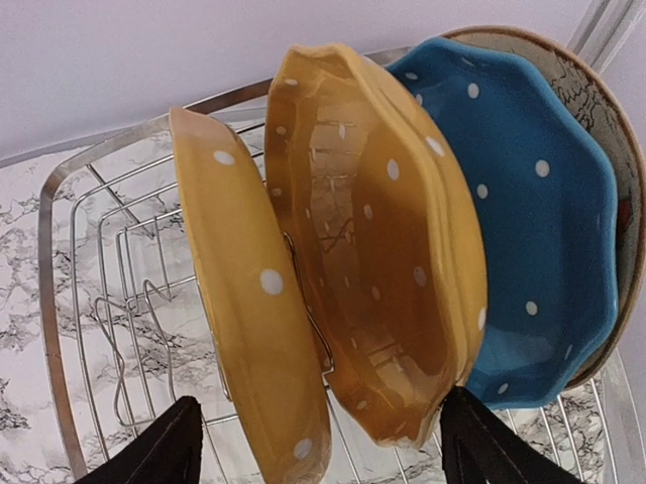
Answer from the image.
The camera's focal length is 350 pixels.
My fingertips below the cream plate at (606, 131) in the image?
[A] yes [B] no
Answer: [A]
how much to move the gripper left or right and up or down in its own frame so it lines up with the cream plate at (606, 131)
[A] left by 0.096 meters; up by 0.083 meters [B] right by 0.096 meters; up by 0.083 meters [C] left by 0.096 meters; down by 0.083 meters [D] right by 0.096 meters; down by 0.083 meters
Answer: [B]
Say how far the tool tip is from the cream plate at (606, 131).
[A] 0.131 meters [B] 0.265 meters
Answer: [A]
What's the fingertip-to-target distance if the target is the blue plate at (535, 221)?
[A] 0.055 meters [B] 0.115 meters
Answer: [B]
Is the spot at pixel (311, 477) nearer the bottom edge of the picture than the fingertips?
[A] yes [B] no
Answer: [A]
